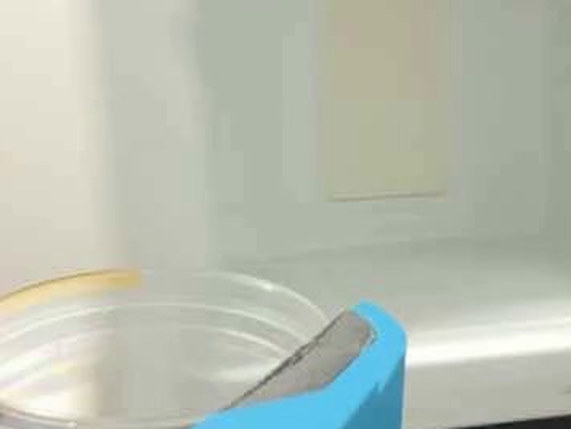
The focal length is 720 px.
Please compute the straight-line distance between the surface at (464, 228) and the surface at (377, 147).
Around 9 centimetres, point to point.

I want the one farther from the camera, the surface at (518, 415) or the surface at (329, 169).
That would be the surface at (329, 169).

Tell me the distance from the camera to the surface at (241, 116).
55 centimetres, roughly.

For this image, determine the depth of the surface at (464, 228).
That's 55 centimetres.

Along the viewing direction, how far away is the surface at (377, 147)?
Roughly 55 centimetres from the viewpoint.

What distance separates the surface at (483, 240) from the camera?
Somewhere near 54 centimetres.

i need the depth for the surface at (278, 224)
Close to 56 centimetres.

